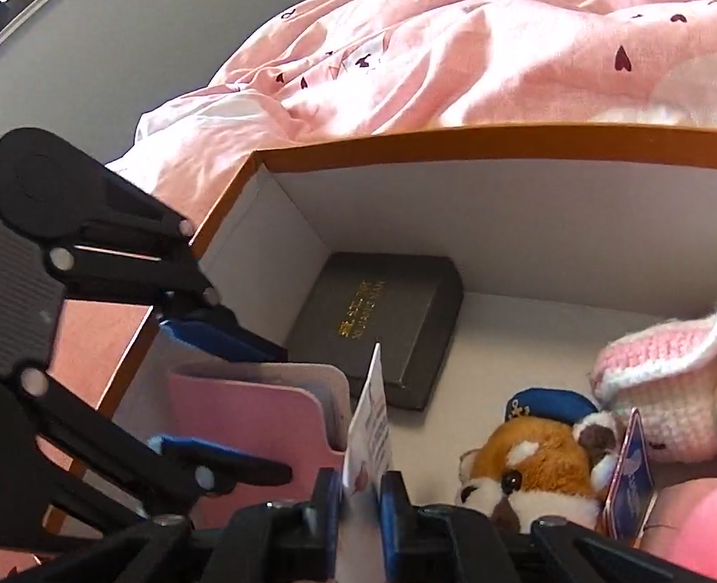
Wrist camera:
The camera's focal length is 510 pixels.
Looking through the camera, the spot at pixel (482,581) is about 6 cm away.
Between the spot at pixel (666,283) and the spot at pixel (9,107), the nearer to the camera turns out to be the spot at pixel (666,283).
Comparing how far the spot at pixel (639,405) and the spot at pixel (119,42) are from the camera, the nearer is the spot at pixel (639,405).
